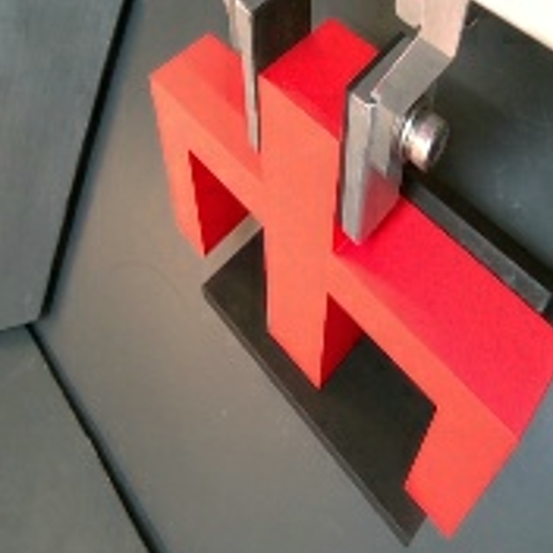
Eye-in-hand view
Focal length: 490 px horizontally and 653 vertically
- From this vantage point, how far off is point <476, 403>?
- 12.7 cm
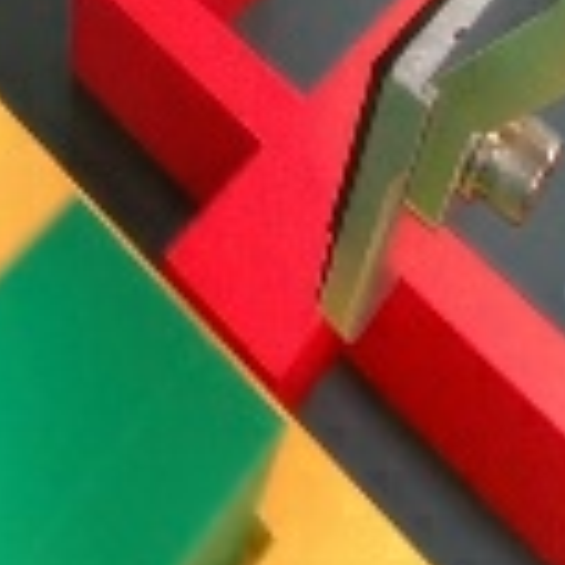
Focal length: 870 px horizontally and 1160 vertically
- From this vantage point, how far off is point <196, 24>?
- 20.7 cm
